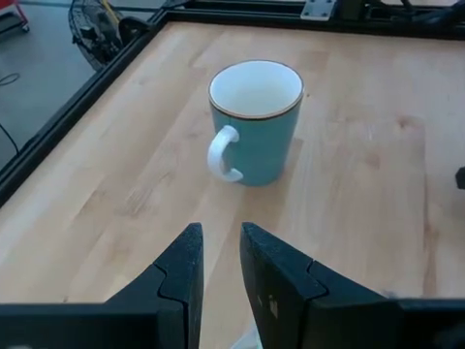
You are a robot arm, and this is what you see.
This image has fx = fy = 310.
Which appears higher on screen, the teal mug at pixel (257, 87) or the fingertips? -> The teal mug at pixel (257, 87).
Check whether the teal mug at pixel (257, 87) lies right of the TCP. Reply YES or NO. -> YES.
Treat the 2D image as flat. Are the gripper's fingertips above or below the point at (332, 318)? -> Above.
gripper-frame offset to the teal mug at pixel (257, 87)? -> 5.7 centimeters right, 3.3 centimeters up, 22.9 centimeters forward.
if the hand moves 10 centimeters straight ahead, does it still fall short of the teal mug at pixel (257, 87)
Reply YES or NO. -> YES.
